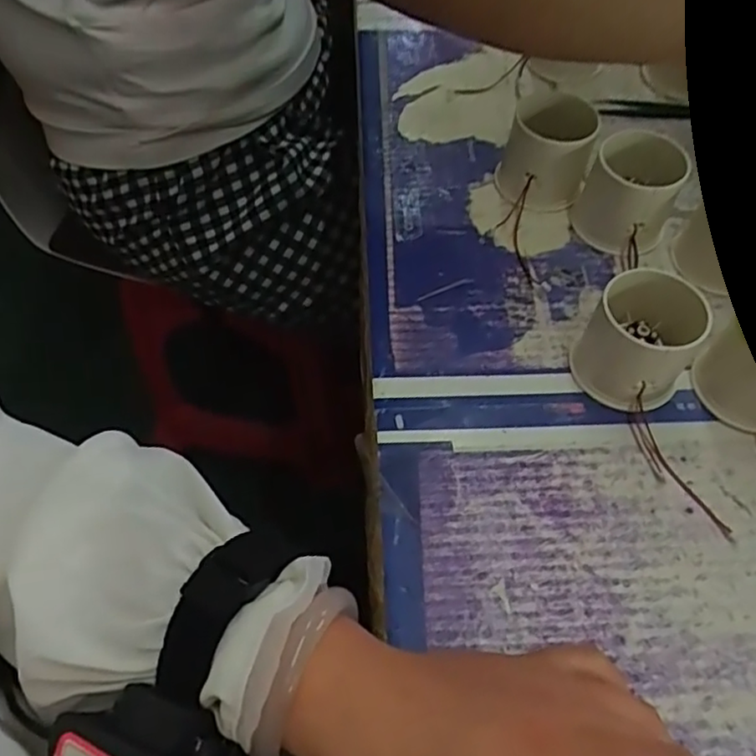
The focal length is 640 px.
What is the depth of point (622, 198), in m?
0.357
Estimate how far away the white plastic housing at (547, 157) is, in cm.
40.1
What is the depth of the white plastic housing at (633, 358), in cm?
32.8
